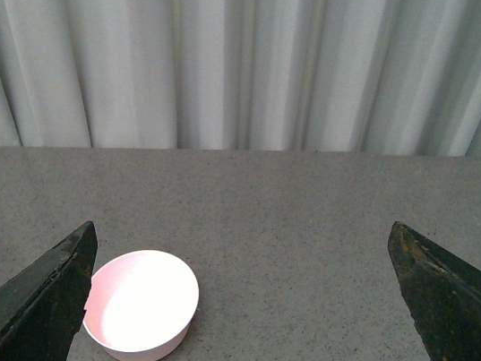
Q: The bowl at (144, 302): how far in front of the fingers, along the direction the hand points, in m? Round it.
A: It's 0.19 metres.
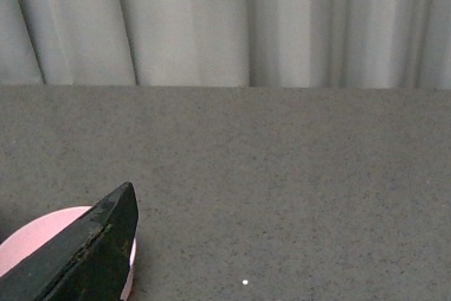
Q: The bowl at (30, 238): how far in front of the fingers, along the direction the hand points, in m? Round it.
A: It's 0.22 metres.
